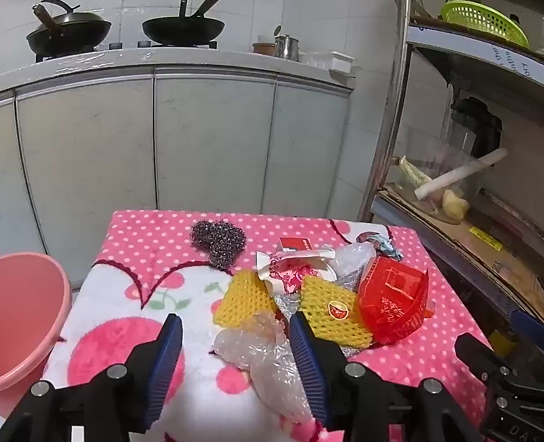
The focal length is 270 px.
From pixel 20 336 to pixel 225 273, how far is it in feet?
1.193

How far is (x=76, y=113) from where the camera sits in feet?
1.765

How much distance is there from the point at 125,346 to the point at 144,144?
2.102 ft

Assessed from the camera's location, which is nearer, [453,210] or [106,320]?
[106,320]

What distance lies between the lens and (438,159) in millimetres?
522

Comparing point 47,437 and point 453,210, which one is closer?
point 47,437

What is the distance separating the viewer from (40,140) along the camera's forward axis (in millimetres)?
504

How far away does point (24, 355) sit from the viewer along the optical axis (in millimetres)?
267

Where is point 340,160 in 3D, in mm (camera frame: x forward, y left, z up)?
(1157, -305, 266)

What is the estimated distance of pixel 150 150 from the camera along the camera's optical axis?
2.347ft

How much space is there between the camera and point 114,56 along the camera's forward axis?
52.0 centimetres

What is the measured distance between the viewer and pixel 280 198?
1.085 m

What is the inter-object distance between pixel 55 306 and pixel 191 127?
2.031ft

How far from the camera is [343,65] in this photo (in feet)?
2.871

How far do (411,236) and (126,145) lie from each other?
73.2cm

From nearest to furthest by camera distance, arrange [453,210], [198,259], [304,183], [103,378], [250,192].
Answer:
[103,378] → [198,259] → [453,210] → [250,192] → [304,183]

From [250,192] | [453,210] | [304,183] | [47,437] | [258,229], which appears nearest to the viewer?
[47,437]

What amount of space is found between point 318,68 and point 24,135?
958 millimetres

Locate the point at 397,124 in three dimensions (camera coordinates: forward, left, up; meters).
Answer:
(0.514, -0.270, 0.209)

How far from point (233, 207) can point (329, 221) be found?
23.31 inches

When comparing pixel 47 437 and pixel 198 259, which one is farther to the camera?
pixel 198 259

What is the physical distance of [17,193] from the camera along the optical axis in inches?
20.09

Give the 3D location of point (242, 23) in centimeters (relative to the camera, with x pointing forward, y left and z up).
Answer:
(114.7, 11.4, 103.8)
